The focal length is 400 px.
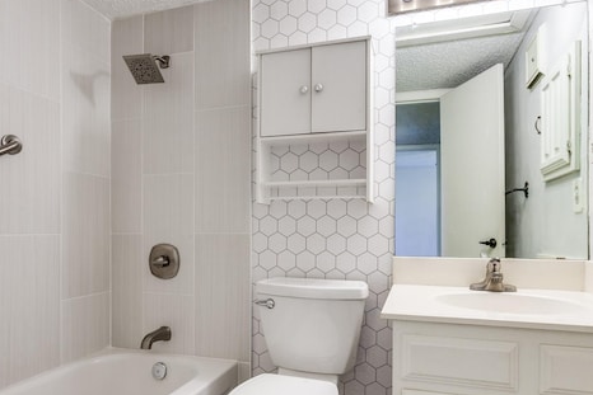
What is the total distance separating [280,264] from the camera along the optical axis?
73.0 inches

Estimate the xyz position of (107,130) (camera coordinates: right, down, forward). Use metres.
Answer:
(-1.01, -0.35, 2.13)

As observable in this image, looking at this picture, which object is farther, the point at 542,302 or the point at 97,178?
the point at 97,178

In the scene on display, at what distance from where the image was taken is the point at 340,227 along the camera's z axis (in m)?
1.78

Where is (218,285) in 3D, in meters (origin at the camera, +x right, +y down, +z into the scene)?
(-0.38, 0.43, 1.92)

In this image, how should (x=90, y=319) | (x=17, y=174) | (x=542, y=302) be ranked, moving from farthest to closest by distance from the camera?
(x=90, y=319) → (x=17, y=174) → (x=542, y=302)

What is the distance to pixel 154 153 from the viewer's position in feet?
6.79

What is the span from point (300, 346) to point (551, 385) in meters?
0.87

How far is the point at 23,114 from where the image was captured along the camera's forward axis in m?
1.65

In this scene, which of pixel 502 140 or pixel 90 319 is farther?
pixel 90 319

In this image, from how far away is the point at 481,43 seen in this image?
168 centimetres

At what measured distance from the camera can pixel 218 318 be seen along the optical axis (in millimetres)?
1908

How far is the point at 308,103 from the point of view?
1.70 m

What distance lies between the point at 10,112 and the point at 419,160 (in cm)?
167

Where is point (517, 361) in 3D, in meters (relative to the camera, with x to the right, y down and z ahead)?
(0.58, 0.43, 1.02)

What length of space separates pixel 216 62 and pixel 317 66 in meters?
0.57

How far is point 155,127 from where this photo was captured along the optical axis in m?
2.08

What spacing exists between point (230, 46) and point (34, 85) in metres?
0.87

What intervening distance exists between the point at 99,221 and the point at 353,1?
1628 mm

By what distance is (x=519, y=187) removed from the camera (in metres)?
1.57

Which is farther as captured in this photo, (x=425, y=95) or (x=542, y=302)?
(x=425, y=95)

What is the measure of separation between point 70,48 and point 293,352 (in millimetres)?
1731

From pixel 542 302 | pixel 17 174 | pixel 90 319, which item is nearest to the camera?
pixel 542 302
